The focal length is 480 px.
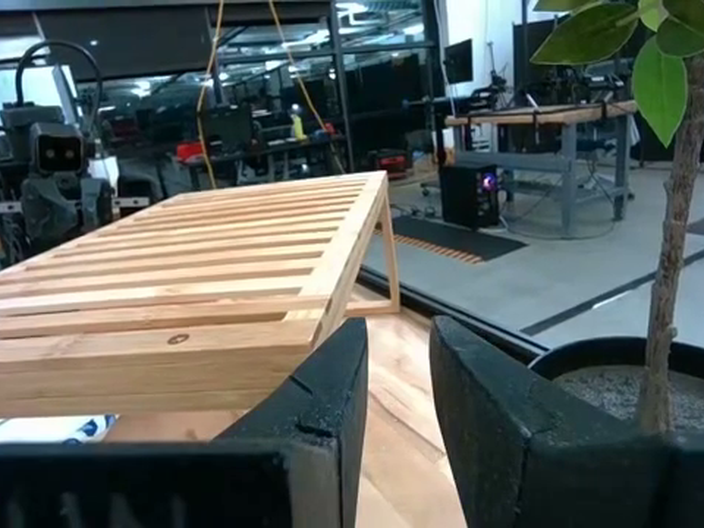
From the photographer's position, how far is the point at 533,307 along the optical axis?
231.0 centimetres

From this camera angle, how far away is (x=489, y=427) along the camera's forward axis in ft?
0.24

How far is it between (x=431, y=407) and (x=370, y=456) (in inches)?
2.69

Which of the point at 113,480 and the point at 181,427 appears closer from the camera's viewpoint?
the point at 113,480

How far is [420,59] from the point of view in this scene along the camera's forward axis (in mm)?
4503

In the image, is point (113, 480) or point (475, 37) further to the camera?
point (475, 37)

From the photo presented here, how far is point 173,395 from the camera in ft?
0.59

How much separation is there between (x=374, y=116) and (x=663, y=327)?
4.42 meters

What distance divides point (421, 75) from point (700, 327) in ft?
11.25

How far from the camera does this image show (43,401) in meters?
0.19

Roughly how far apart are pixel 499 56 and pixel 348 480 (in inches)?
187.06

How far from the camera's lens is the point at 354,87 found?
436.3 cm

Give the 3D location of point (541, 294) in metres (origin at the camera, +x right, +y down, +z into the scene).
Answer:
(0.980, 0.155, 2.435)

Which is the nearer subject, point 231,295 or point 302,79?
point 231,295

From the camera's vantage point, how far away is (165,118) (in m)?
3.56

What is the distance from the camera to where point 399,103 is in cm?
453.3

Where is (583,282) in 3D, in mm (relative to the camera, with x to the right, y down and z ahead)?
(1234, 98, 2512)

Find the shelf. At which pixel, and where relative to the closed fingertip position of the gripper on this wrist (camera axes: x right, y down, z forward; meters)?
(175, 307), offset (-0.093, 0.001, 0.109)
